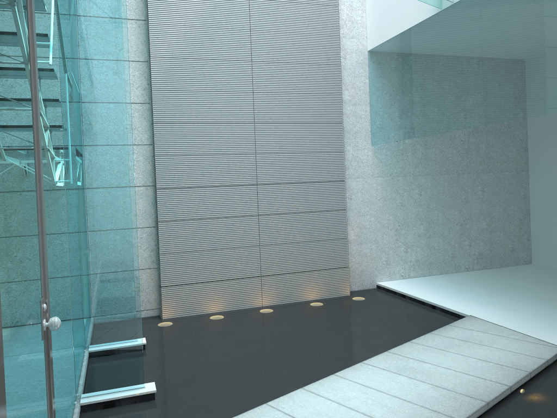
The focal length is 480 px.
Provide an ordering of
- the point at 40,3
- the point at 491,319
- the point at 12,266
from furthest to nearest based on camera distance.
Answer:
1. the point at 491,319
2. the point at 40,3
3. the point at 12,266

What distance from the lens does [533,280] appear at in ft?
17.5

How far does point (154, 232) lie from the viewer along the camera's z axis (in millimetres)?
4729

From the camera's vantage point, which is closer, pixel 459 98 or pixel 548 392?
pixel 548 392

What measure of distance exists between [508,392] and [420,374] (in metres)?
0.48

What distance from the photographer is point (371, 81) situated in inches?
214

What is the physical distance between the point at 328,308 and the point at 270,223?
1.02 meters

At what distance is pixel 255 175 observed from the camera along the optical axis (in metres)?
4.87

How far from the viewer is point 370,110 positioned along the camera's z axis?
18.0 feet

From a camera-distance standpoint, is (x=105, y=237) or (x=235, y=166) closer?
(x=105, y=237)

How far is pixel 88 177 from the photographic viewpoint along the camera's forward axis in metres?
2.77

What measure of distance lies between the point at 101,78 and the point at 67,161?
51 centimetres

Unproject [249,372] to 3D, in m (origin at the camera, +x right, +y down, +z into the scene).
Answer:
(-0.19, 1.19, 3.19)

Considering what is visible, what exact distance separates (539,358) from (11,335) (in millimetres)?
3049

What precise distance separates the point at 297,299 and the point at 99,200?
2759 mm

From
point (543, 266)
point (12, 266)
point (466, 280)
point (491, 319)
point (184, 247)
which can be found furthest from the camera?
point (543, 266)

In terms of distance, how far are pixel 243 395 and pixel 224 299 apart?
195cm

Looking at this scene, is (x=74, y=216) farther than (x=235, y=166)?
No

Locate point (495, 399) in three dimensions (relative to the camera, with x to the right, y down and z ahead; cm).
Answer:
(115, 110, 256)

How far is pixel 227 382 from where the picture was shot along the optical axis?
3.04 meters

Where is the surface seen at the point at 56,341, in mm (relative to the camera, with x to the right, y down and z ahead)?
(-945, 636, 2055)

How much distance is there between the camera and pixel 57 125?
8.13 ft

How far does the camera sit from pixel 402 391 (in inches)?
105
